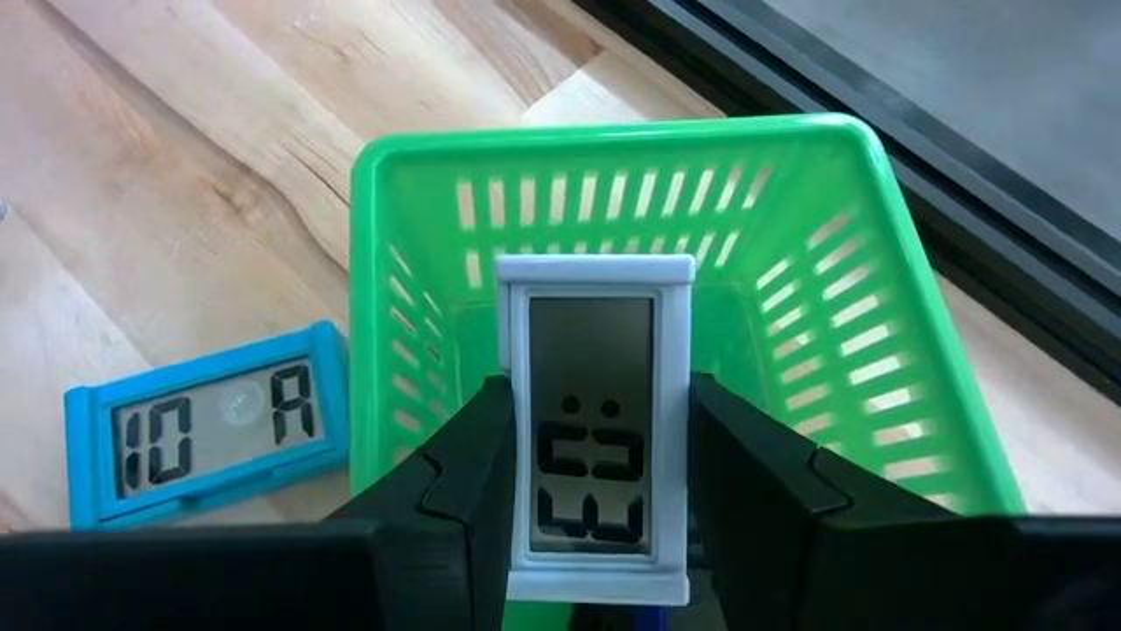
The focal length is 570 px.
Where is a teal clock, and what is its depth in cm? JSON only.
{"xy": [200, 430], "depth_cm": 13.5}
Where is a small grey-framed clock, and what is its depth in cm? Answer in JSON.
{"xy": [596, 430], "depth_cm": 10.4}
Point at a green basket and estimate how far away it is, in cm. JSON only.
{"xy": [769, 228], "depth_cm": 14.3}
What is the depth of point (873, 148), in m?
0.119
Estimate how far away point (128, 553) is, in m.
0.035
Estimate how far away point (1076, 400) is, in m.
0.166
